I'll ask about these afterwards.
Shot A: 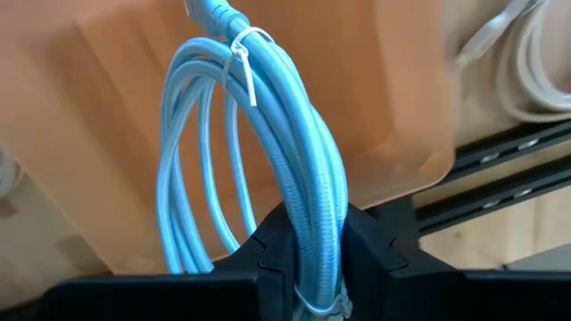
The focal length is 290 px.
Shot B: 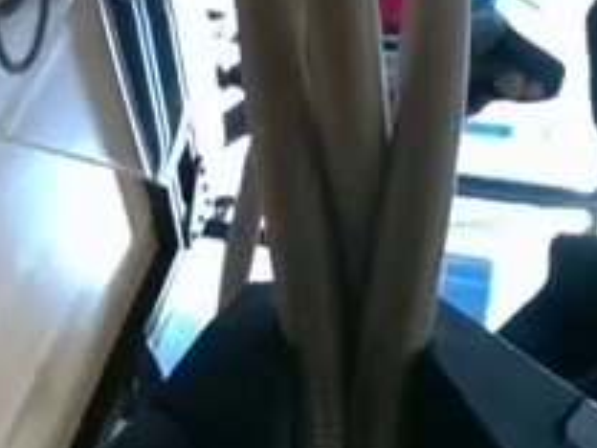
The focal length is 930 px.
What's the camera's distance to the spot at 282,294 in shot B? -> 9.0 cm
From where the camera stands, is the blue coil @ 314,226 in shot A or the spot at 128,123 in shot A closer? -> The blue coil @ 314,226 in shot A
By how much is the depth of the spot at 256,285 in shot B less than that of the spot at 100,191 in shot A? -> 15.1 cm
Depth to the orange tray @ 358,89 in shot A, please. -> 24.3 cm
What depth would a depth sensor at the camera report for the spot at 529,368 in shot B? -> 8.3 cm
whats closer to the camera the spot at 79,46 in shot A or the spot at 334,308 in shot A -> The spot at 334,308 in shot A
